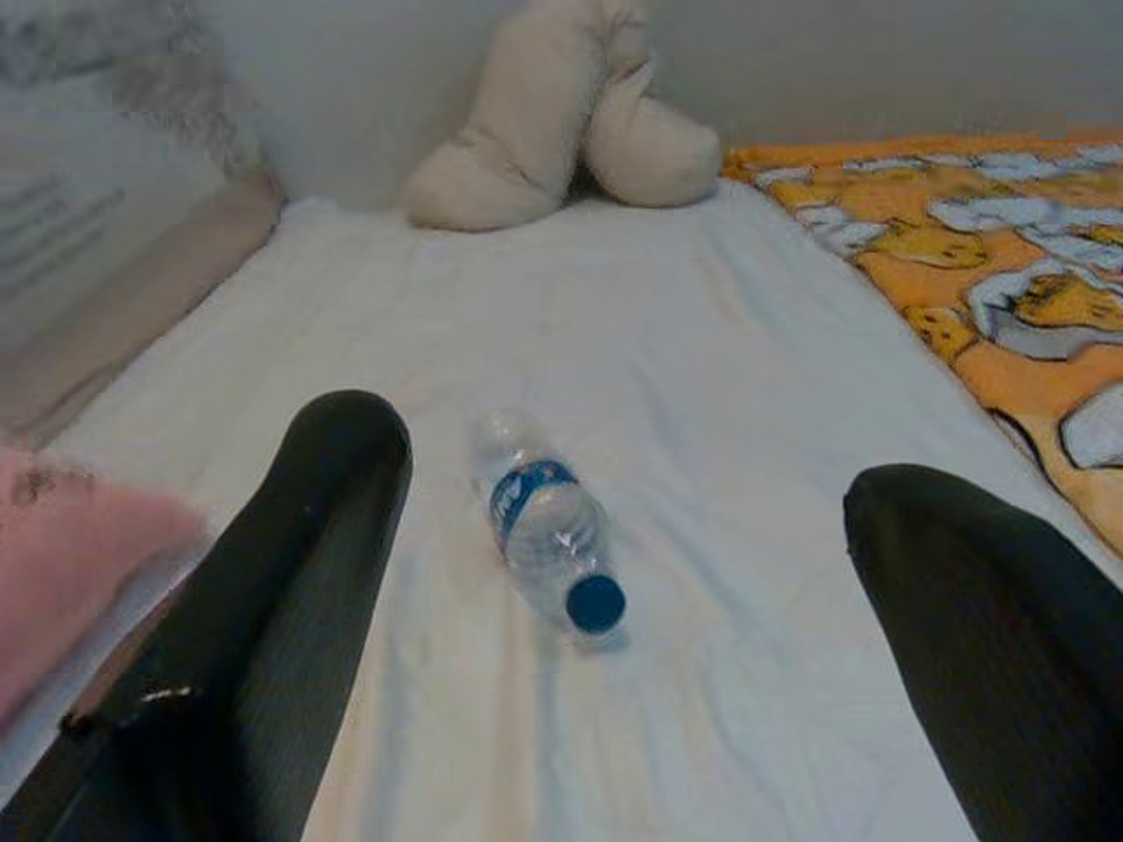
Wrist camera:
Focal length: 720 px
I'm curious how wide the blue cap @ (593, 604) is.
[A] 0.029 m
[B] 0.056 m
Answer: [A]
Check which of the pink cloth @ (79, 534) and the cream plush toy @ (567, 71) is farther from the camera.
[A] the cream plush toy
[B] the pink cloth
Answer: [A]
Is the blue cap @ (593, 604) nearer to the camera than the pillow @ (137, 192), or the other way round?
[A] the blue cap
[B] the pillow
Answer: [A]
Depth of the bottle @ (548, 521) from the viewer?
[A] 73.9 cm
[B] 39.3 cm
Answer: [B]
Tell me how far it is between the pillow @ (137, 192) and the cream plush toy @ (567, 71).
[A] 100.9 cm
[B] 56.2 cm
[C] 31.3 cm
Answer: [B]
